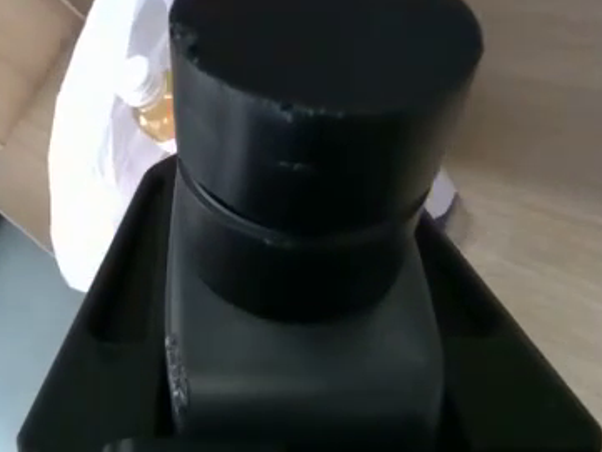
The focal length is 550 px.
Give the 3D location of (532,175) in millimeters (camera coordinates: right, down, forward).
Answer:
(177, -40, 452)

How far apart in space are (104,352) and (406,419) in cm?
4.2

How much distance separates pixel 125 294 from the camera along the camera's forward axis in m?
0.087

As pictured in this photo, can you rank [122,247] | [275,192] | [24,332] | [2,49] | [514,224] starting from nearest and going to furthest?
[275,192]
[122,247]
[514,224]
[2,49]
[24,332]

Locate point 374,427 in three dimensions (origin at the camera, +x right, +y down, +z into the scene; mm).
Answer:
(9, 26, 72)

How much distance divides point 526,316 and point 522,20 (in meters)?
0.264

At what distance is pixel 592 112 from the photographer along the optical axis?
1.486 feet

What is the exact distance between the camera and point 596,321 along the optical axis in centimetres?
39.7

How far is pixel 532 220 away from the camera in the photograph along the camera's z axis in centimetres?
43.8

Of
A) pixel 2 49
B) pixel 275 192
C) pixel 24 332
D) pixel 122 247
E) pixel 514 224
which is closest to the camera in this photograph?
pixel 275 192

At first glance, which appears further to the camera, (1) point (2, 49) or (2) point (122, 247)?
(1) point (2, 49)

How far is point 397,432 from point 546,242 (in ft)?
1.287

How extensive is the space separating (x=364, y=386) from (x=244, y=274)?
0.068 feet

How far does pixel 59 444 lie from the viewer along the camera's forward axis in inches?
2.56

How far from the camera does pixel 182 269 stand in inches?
3.07

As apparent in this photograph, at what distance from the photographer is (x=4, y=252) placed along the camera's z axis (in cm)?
183.8

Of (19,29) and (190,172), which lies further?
(19,29)

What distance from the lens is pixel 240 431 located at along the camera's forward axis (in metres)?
0.069

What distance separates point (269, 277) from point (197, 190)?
0.014m

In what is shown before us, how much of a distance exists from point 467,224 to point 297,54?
419 millimetres

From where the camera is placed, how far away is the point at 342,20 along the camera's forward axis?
64 mm

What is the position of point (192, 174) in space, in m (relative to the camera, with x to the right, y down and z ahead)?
(-0.013, -0.006, 0.066)

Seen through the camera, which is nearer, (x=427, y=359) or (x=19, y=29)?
(x=427, y=359)
